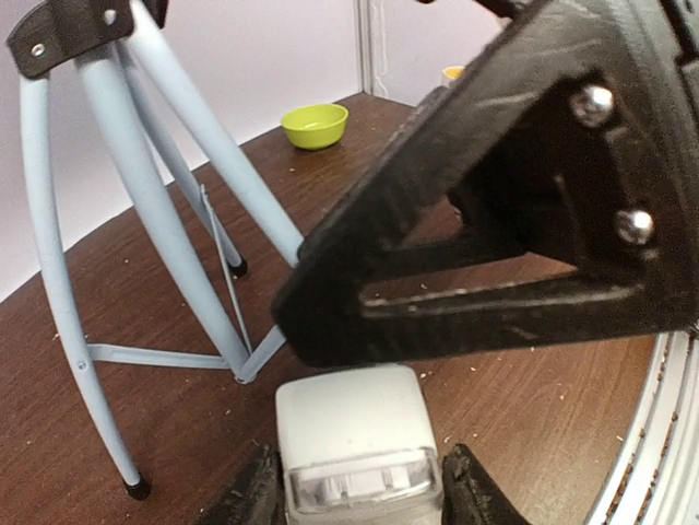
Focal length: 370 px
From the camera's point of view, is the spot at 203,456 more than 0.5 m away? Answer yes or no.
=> No
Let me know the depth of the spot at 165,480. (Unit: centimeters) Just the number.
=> 24
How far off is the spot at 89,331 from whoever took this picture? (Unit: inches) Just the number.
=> 14
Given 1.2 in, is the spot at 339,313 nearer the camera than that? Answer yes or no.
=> No
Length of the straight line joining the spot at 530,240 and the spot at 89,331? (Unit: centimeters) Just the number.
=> 45
